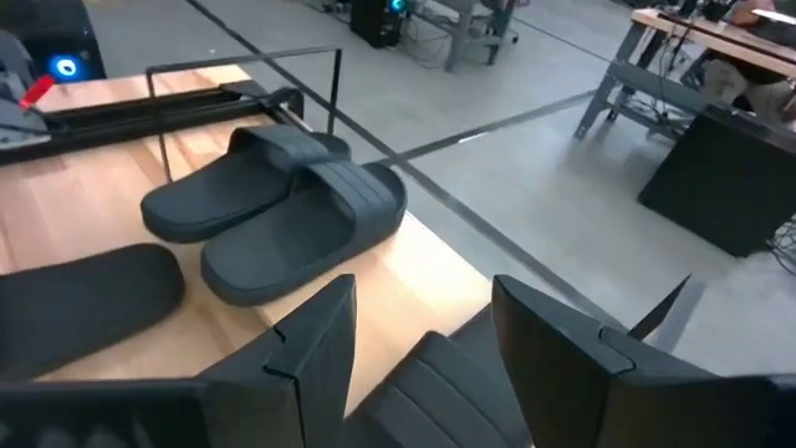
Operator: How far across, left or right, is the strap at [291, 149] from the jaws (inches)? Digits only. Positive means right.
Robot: -5
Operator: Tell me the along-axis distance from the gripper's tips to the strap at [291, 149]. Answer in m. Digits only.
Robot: 0.33
